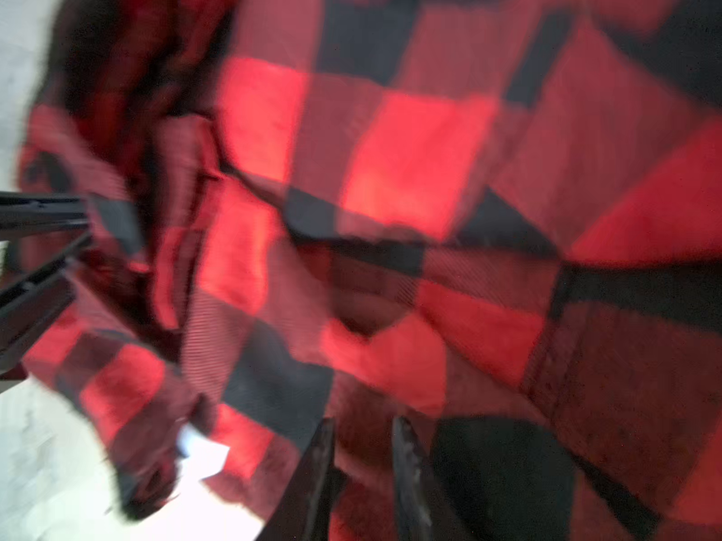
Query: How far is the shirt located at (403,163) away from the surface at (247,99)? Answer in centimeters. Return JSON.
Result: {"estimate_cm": 6.9}
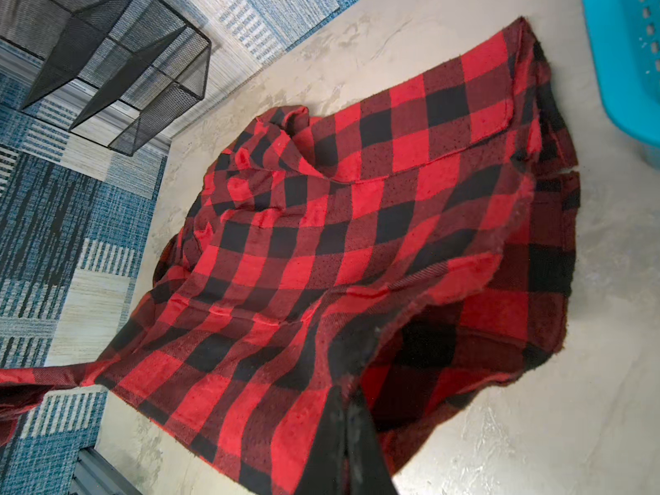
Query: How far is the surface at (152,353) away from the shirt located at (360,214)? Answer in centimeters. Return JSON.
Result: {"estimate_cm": 26.5}
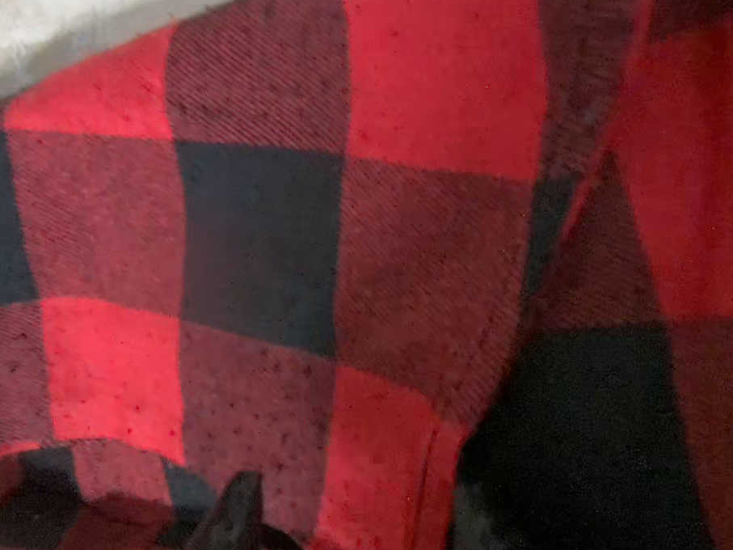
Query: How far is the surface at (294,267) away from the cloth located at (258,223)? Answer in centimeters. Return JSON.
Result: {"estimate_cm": 1.0}
